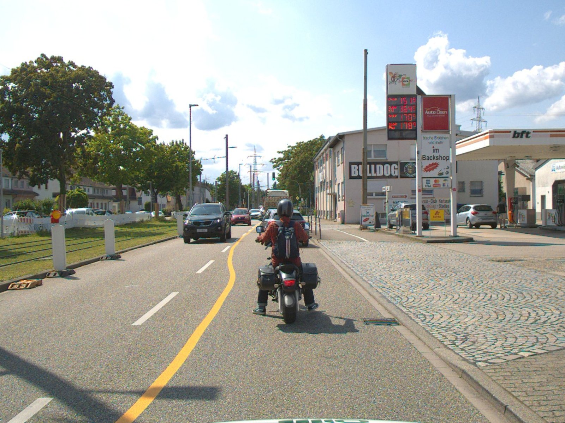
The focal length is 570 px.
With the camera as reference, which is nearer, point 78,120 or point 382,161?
point 78,120

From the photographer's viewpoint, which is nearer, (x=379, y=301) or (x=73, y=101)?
(x=379, y=301)

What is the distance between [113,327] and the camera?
7469 mm

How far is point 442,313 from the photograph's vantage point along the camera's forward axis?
8.10 meters

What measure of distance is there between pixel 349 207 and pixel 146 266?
35164mm

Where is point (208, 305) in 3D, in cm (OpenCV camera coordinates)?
(-118, 143, 911)

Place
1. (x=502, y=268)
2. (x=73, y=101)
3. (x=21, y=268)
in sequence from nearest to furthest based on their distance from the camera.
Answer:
(x=502, y=268), (x=21, y=268), (x=73, y=101)

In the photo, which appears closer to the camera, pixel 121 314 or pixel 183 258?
pixel 121 314

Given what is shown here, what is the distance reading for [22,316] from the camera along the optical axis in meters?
8.61

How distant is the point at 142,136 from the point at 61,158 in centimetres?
1831

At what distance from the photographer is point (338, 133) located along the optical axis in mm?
48961

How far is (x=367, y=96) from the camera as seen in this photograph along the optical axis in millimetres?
36415

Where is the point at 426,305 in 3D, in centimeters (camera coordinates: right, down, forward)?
(226, 140, 889)

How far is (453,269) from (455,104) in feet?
45.4

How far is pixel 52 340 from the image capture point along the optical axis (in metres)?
6.78

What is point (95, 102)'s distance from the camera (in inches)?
1652

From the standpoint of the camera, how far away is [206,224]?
2545 cm

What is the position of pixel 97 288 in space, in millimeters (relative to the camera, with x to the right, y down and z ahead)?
(-3684, 1472, 11420)

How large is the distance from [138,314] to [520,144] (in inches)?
965

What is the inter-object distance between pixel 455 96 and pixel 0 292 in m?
20.0

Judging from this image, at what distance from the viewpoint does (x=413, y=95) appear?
25.1 meters

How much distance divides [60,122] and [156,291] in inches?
1202

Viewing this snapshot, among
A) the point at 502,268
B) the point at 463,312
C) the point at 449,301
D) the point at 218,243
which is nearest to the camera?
the point at 463,312
